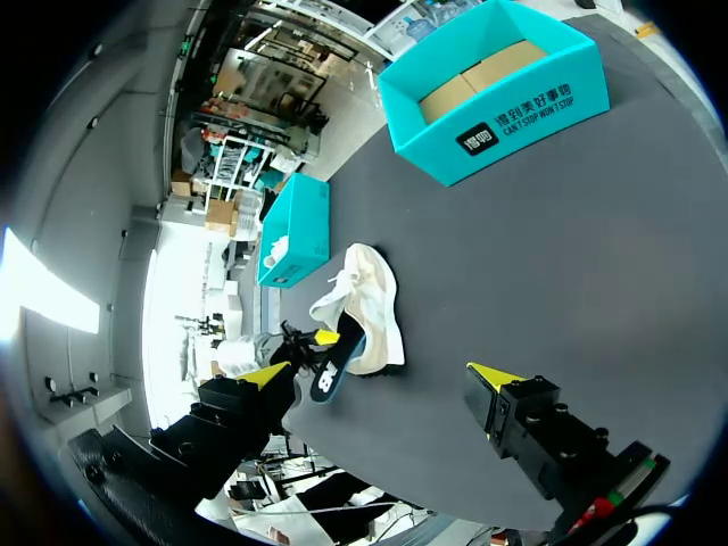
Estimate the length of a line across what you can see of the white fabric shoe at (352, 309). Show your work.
Real size ~ 15.9 cm
Endpoints: (311, 314), (392, 305)
Apparent size = sqrt((392 - 311)**2 + (314 - 305)**2) = 81 px
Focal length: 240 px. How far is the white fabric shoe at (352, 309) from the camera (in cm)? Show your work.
Distance from the camera = focal length * real size / apparent size = 240 * 15.9 / 81 = 47.1 cm
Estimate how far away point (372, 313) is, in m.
0.44
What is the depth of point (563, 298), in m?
0.25
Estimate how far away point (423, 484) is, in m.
0.35
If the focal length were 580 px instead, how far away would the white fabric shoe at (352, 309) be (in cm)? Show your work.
Distance from the camera = focal length * real size / apparent size = 580 * 15.9 / 81 = 113.9 cm
